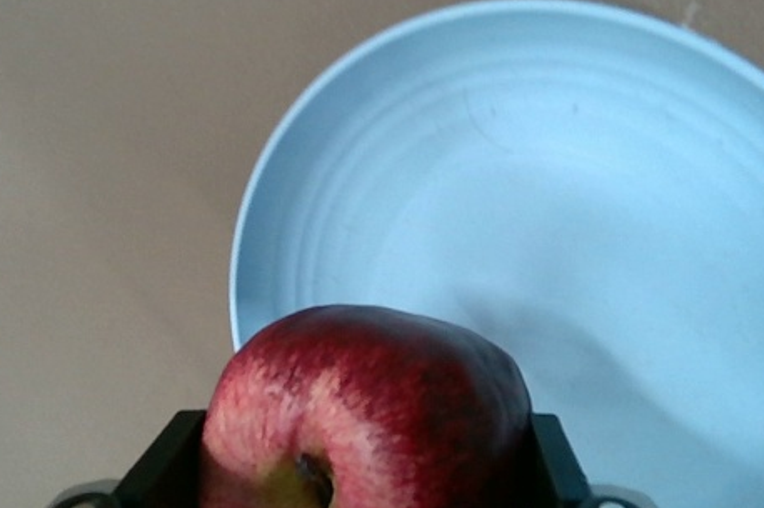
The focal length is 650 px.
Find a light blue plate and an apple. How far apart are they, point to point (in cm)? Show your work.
Light blue plate: pixel (566, 179), depth: about 18.1 cm
Apple: pixel (366, 432), depth: about 11.8 cm
Gap in the image plane: about 7.2 cm
Depth gap = 18.1 - 11.8 = 6.3 cm
Total distance = sqrt(gap in the image plane^2 + depth gap^2) = sqrt(7.2^2 + 6.3^2) = 9.6 cm
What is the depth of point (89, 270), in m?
0.301
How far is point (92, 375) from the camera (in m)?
0.316
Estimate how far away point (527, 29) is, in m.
0.168
